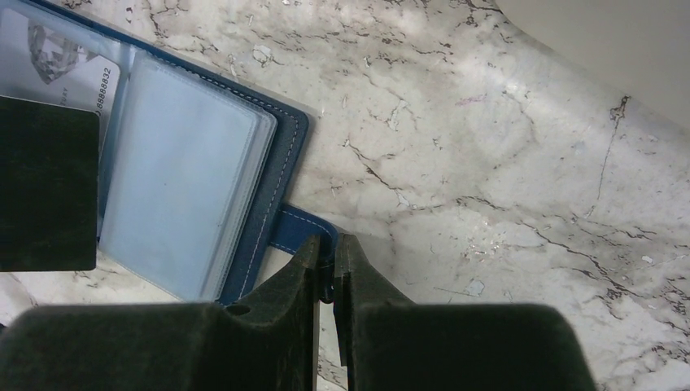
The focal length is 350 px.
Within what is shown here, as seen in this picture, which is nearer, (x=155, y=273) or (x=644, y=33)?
(x=644, y=33)

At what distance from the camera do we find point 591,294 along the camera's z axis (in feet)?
0.459

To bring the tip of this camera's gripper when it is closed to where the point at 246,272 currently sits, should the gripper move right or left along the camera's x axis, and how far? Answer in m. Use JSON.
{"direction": "left", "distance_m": 0.038}

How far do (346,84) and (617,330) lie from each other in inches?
5.80

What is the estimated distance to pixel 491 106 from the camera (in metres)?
0.128

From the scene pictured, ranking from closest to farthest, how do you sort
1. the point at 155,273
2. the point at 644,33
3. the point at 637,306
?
the point at 644,33
the point at 637,306
the point at 155,273

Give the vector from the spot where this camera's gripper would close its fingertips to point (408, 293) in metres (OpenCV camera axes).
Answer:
(0.034, 0.024, 0.007)

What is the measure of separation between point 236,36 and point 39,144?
0.091 metres

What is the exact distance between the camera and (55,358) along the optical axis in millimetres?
30

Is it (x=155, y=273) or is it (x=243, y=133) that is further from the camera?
(x=155, y=273)

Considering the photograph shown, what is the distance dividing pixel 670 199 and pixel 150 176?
0.201 metres

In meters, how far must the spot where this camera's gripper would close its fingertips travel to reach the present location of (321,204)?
0.016

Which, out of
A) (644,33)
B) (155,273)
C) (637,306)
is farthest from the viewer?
(155,273)

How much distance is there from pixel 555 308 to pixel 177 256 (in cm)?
16.3

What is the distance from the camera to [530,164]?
0.131 m

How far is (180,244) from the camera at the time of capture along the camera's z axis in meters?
0.154

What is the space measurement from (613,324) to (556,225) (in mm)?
50

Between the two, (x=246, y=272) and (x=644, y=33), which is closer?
(x=644, y=33)

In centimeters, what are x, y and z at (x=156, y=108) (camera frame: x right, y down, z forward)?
(-7.7, -3.6, 14.1)

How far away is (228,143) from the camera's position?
137 millimetres

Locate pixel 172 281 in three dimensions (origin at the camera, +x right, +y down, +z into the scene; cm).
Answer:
(-8.0, 3.8, 16.0)

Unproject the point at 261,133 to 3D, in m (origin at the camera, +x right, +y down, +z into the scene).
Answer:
(-0.033, -0.025, 0.134)

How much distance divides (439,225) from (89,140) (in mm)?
151

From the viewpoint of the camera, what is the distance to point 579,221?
0.437 ft

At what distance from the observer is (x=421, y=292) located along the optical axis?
0.506 ft

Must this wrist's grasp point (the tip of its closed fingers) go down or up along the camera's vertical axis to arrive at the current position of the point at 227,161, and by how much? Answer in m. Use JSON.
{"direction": "up", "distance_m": 0.033}

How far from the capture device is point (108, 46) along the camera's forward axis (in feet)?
0.460
